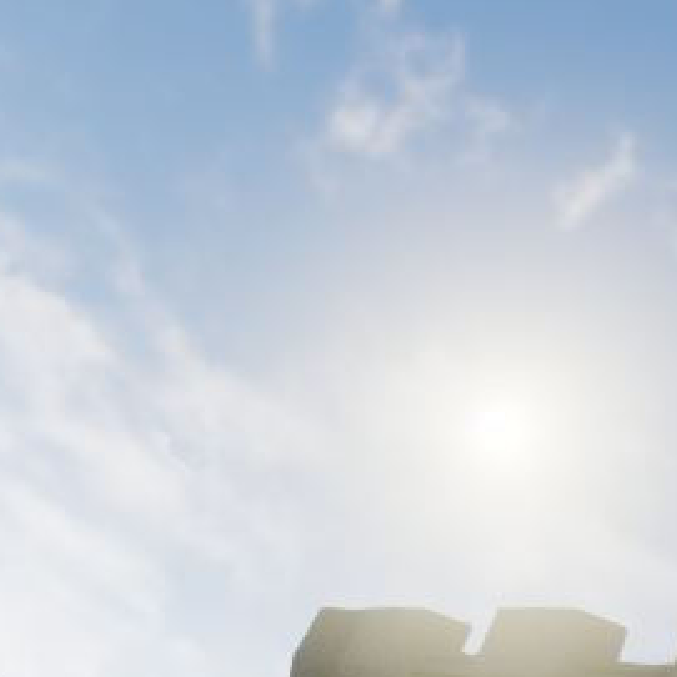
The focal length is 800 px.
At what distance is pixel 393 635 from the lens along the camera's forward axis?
12881 mm

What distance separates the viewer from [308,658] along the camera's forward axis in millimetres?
14265

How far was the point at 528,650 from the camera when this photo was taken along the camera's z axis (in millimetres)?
10707

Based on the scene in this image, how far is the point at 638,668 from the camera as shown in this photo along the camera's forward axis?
1001cm

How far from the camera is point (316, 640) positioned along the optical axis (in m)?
14.5

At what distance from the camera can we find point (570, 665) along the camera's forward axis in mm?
10465

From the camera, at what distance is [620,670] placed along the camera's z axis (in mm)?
10175

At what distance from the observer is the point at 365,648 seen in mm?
13090
